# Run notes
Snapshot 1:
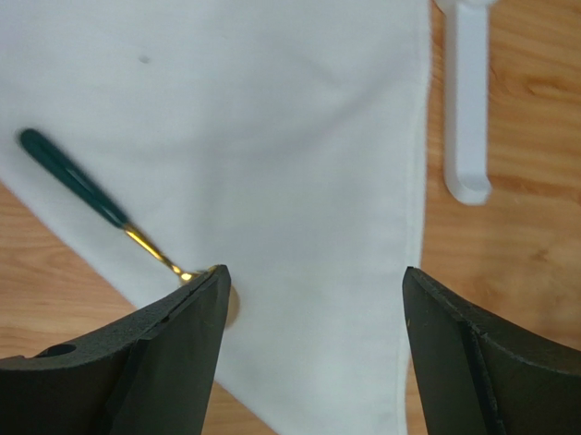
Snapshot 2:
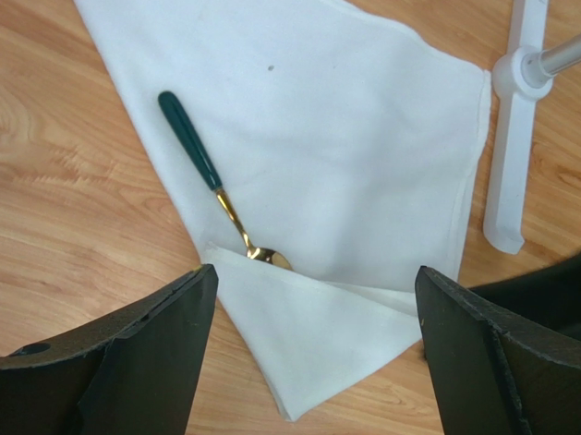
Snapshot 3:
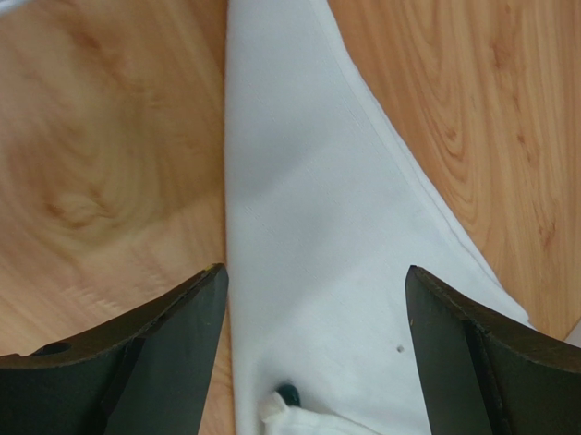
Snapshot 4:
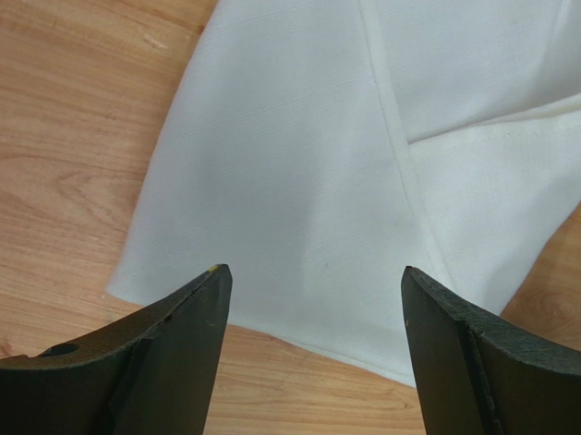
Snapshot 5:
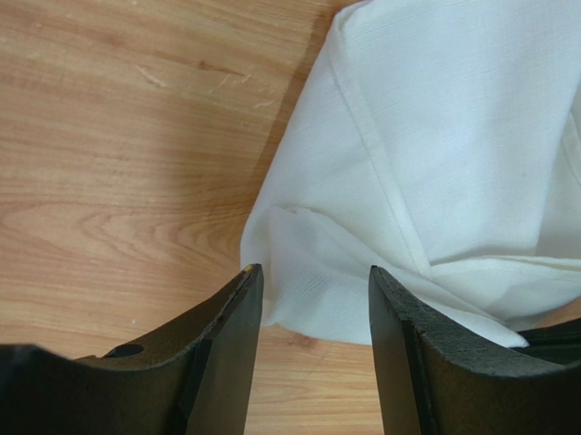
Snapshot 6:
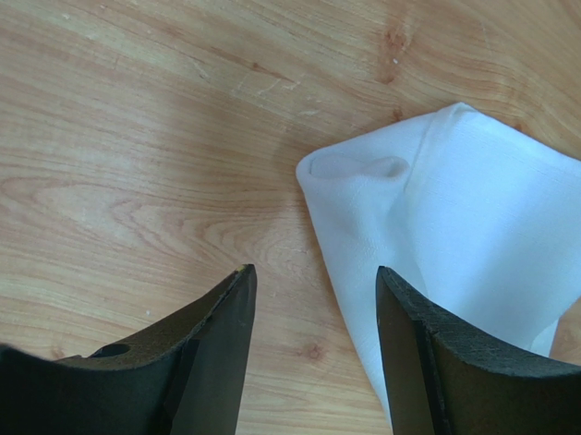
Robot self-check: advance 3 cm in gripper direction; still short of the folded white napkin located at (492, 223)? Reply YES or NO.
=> YES
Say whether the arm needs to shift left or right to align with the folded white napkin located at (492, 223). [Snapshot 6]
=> Right.
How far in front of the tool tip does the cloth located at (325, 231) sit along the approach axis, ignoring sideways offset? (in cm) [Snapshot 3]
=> About 5.8 cm along the axis.
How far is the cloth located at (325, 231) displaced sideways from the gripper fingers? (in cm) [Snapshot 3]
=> Looks like 0.4 cm to the right.
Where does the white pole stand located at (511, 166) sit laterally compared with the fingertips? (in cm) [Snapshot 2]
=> Something like 18.8 cm to the right.
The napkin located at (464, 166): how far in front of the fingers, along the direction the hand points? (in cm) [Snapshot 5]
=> Something like 9.4 cm.
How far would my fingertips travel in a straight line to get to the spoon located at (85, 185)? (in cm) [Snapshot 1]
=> 19.7 cm, roughly.
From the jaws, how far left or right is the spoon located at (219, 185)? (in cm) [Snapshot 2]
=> 7.8 cm to the left to line up with the spoon located at (219, 185).
